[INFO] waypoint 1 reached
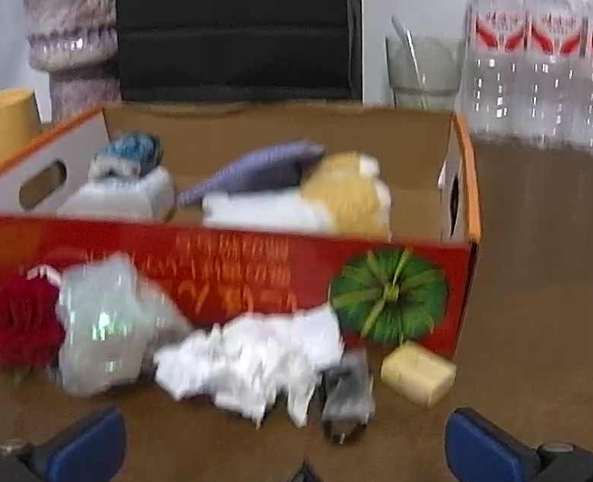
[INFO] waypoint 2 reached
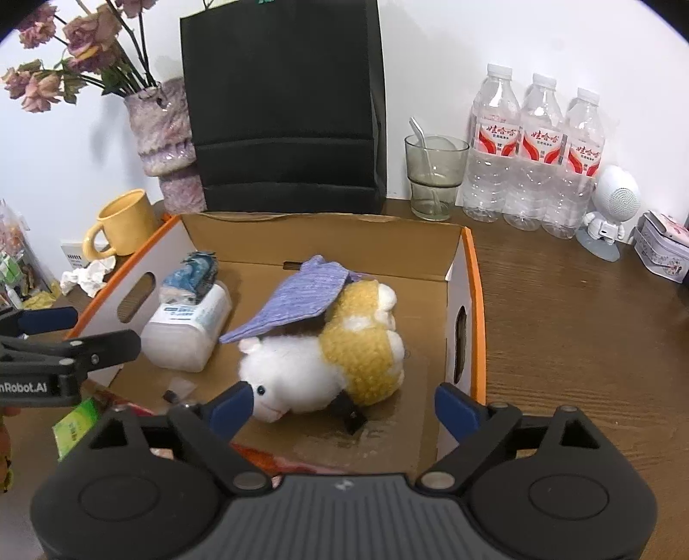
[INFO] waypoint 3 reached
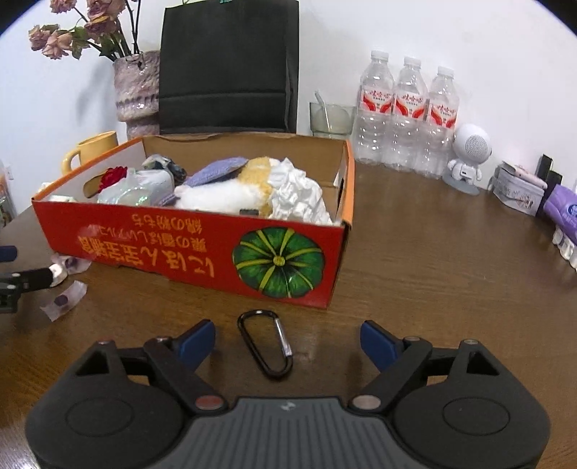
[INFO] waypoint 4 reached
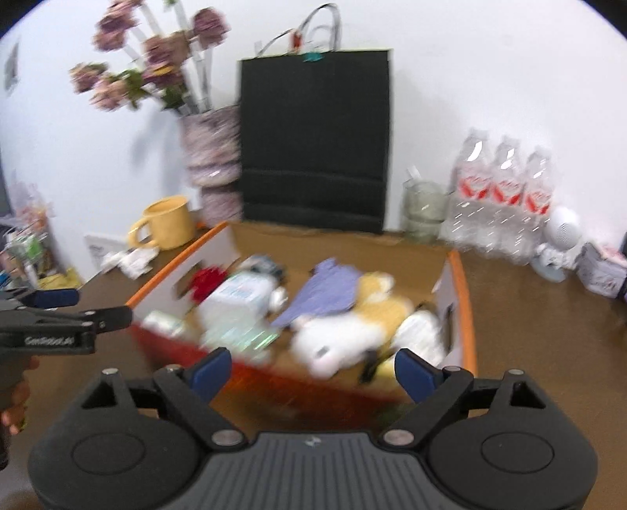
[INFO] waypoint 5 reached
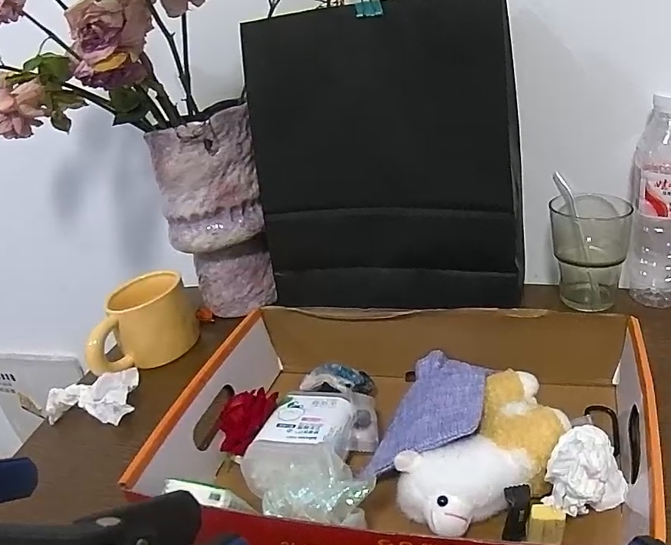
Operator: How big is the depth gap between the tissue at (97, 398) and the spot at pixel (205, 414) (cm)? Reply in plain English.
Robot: 13.1 cm, approximately.
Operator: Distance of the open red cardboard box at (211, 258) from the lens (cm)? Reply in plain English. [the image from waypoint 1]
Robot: 28.9 cm.
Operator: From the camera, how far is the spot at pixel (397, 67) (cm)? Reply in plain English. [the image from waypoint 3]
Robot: 38.7 cm.
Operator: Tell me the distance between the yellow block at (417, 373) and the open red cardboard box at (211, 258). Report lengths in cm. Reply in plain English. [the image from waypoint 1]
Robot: approx 12.0 cm
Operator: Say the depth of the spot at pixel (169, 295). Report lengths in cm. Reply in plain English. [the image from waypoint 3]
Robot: Around 19.9 cm.
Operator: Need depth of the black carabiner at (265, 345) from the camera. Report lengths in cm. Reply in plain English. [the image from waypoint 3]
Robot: The black carabiner at (265, 345) sits about 17.0 cm away.
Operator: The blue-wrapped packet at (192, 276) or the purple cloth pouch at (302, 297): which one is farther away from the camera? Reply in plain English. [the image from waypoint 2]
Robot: The farther one is the blue-wrapped packet.
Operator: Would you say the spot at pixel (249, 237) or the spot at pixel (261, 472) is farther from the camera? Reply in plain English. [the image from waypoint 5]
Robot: Looks like the spot at pixel (249, 237).
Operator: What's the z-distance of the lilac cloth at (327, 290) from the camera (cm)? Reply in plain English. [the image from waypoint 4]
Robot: Roughly 31.3 cm from the viewpoint.
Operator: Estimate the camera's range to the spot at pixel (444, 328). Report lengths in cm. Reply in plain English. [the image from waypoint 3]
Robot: Estimated at 18.2 cm.
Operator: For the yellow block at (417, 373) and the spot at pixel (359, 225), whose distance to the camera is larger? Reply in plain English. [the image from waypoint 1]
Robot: The spot at pixel (359, 225) sits farther back.
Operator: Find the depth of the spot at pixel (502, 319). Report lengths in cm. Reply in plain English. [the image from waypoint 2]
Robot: Depth: 29.7 cm.
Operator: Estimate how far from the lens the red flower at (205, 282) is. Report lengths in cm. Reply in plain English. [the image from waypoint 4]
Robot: I'd estimate 34.4 cm.
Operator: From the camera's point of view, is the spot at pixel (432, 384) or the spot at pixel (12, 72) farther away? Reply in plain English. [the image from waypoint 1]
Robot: The spot at pixel (12, 72) sits farther back.
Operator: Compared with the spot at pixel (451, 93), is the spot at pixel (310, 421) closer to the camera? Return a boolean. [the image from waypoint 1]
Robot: true
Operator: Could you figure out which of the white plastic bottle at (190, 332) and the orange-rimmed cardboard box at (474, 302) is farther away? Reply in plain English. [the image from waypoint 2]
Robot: The more distant is the white plastic bottle.
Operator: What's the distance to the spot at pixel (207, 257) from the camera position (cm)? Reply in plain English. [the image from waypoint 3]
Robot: Close to 18.1 cm.
